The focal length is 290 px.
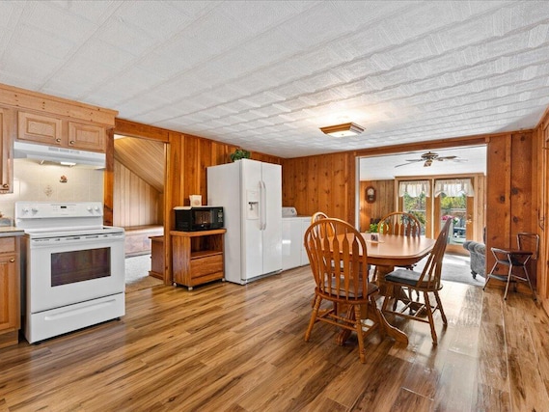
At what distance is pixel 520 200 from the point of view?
164 inches

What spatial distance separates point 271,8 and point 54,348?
2.89 meters

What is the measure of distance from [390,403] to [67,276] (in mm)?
2676

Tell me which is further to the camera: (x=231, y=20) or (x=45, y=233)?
(x=45, y=233)

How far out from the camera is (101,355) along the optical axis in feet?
7.06

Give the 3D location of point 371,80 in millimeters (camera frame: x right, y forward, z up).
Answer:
(805, 2447, 1044)

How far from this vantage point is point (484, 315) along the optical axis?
3124mm

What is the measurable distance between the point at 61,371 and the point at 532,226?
18.0 ft

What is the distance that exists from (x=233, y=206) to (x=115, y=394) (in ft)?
9.24

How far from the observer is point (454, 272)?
17.2 feet

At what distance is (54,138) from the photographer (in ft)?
9.14

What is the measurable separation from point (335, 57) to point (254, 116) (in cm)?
152

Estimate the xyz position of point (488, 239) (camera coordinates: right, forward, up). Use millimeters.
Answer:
(3097, 4346, -491)

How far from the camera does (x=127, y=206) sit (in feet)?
23.5

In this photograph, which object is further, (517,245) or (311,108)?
(517,245)

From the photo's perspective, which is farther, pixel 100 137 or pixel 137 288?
pixel 137 288

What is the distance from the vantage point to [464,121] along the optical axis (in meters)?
3.67

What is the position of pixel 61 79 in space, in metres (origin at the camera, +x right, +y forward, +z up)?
(-1.82, 2.38, 1.08)

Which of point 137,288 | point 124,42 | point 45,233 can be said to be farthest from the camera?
point 137,288

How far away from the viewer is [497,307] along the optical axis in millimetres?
3370

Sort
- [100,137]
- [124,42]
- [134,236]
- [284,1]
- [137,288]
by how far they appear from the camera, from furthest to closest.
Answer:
[134,236] > [137,288] > [100,137] > [124,42] > [284,1]

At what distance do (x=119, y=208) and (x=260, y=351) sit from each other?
6.11 m

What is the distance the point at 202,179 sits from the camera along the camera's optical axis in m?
4.62
